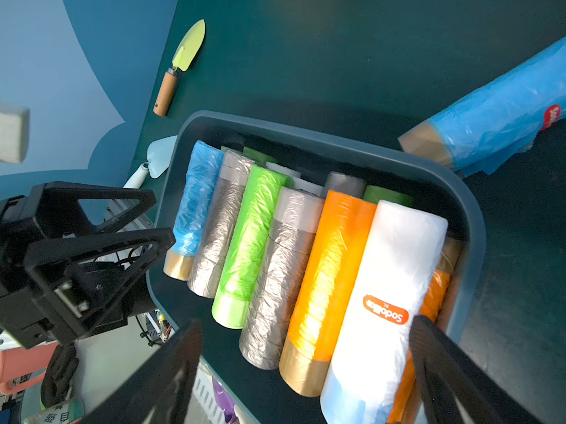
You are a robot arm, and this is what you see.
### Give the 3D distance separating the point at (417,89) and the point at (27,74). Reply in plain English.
About 25.1 inches, straight-line.

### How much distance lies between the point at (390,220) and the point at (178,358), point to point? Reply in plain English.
5.3 inches

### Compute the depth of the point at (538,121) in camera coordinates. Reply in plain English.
Looks like 6.1 inches.

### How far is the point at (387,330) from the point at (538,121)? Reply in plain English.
That's roughly 6.7 inches.

